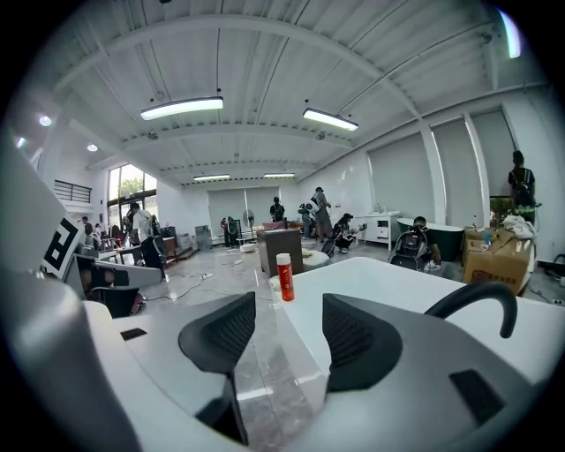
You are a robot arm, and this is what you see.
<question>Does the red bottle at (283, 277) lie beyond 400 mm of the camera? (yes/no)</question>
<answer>yes</answer>
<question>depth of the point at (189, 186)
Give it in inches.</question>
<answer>209.8 in</answer>
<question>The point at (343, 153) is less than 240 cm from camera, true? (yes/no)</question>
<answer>no</answer>
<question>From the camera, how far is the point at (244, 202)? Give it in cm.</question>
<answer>622.9 cm</answer>
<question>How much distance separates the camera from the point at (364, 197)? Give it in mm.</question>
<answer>4087 mm</answer>
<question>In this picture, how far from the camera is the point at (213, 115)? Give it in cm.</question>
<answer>215.9 cm</answer>
